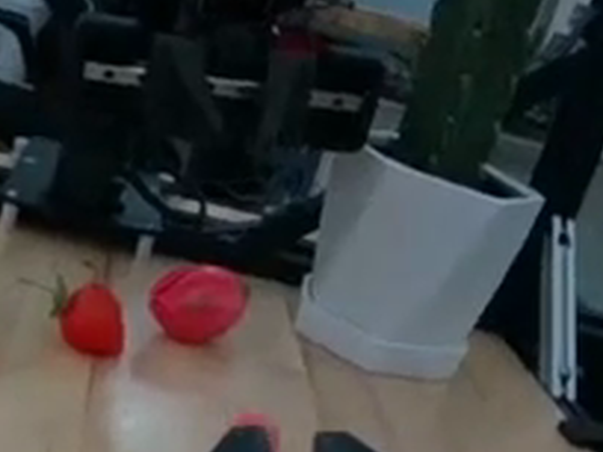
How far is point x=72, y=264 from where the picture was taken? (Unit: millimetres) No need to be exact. The camera is separated from point x=72, y=264 by 683 mm.
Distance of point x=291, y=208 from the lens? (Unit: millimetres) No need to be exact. The distance from the camera to point x=291, y=208 is 789 mm.
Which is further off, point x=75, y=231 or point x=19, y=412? Of point x=75, y=231 and point x=19, y=412, the one farther from the camera is point x=75, y=231.
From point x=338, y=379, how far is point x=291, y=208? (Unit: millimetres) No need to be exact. The estimated distance from point x=291, y=208 to point x=338, y=379 is 198 mm.
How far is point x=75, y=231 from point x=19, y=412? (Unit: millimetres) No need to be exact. The distance separating point x=75, y=231 and point x=19, y=412 is roughly 307 mm.
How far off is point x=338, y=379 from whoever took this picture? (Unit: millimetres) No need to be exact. From the lens, point x=338, y=379 is about 631 mm away.
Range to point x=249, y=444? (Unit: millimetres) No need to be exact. Measured from the camera, point x=249, y=444 is 99 mm away.
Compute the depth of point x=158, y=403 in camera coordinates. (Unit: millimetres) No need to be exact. From where the picture was taken, point x=158, y=403 is about 520 mm away.
